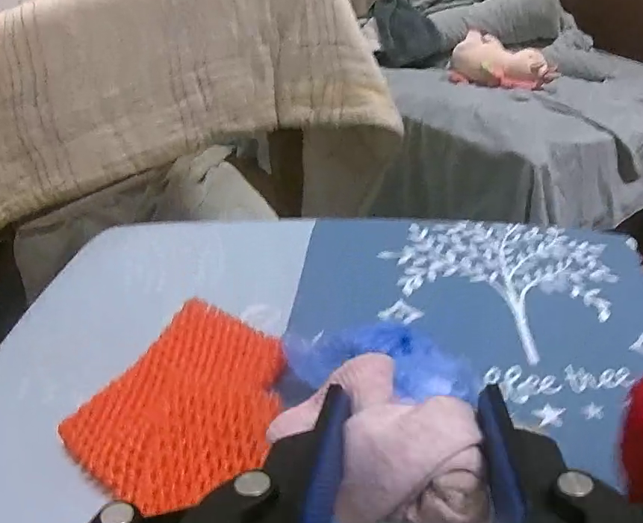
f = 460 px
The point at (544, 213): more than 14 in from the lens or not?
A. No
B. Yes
B
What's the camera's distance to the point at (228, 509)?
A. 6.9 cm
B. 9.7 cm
A
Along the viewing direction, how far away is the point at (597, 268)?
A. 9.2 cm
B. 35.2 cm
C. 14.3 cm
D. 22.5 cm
B
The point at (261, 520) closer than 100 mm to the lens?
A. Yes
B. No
A
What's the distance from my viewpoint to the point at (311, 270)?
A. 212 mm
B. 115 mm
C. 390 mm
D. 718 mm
C
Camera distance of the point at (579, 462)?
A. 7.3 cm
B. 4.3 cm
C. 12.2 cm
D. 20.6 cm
D
